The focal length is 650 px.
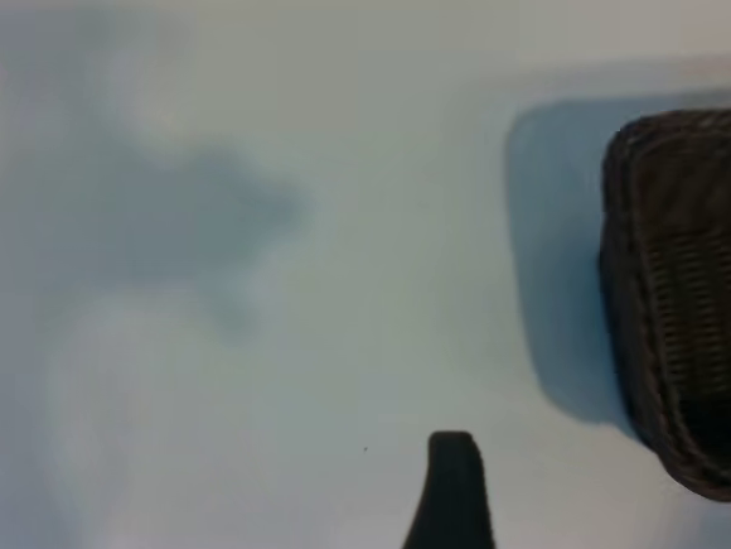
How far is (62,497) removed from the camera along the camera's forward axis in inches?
14.94

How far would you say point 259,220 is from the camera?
1.353 feet

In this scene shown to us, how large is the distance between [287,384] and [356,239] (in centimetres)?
10.0

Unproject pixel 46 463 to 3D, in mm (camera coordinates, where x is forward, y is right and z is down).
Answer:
(381, -184, 109)

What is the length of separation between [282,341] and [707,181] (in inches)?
11.31

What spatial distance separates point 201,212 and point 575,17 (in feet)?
0.966

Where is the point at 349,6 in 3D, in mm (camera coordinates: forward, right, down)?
(442, -11, -183)

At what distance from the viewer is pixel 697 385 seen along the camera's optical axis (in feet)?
1.361

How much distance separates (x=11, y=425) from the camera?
38.2 centimetres

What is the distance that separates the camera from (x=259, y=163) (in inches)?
16.46

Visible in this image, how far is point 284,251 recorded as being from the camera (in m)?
0.411

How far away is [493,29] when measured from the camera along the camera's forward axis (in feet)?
1.478

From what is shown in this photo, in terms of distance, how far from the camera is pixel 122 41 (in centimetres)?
42.2

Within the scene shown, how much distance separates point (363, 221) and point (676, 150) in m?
0.195

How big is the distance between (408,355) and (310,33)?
0.224 meters

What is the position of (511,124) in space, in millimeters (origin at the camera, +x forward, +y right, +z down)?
(441, 99, -102)

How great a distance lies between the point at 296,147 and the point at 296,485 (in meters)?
0.210

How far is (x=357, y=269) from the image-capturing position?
41.5 cm
